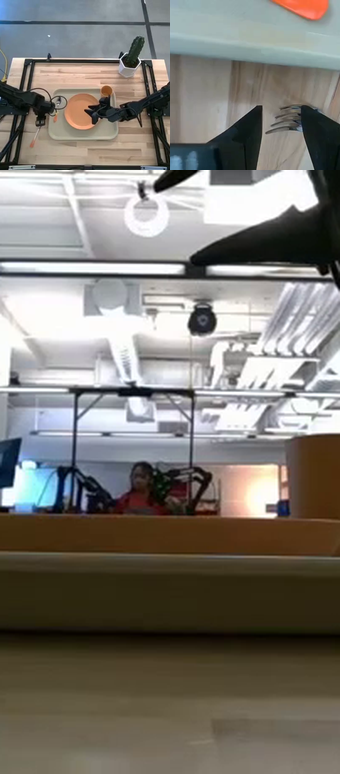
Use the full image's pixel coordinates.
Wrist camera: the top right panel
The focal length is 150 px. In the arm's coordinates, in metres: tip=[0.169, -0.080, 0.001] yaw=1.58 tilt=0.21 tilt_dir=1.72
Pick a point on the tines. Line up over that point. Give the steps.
Tines: pixel (286, 121)
Going straight down, the gripper lands at: (278, 104)
Gap right in the picture ≈ 0.008 m
Gap up in the picture ≈ -0.018 m
Picture right, in the arm's axes = (cos(yaw), sin(yaw)) = (cos(1.58), sin(1.58)) = (-0.009, 1.000)
Picture up, in the arm's axes = (-sin(yaw), cos(yaw)) = (-1.000, -0.009)
Move = gap right × picture right + gap up × picture up = 0.008 × (-0.009, 1.000) + (-0.018) × (-1.000, -0.009) = (0.018, 0.008) m
Goal = tip + move = (0.169, -0.080) + (0.018, 0.008) = (0.187, -0.072) m
Distance to move = √(0.018² + 0.008²) = 0.01970 m
Lined up before the move (within 0.02 m)? 0.01970 < 0.02, so yes
